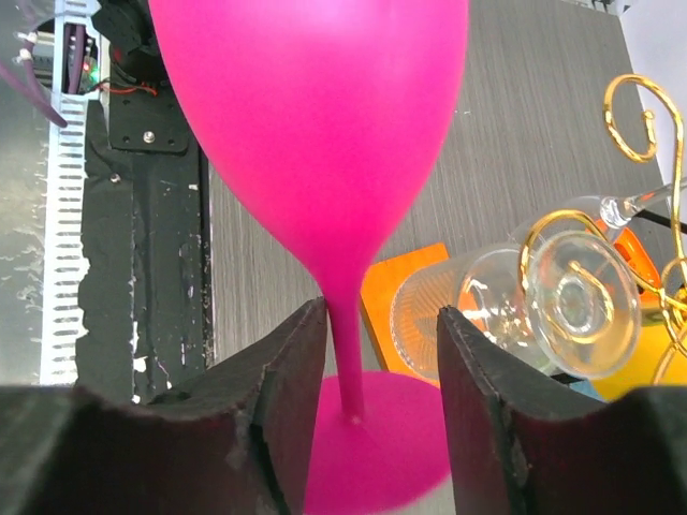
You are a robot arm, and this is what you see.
> How far do I shift left or right to line up with the stem at [341, 303]? Answer in a sentence.
That's 1.0 centimeters to the left.
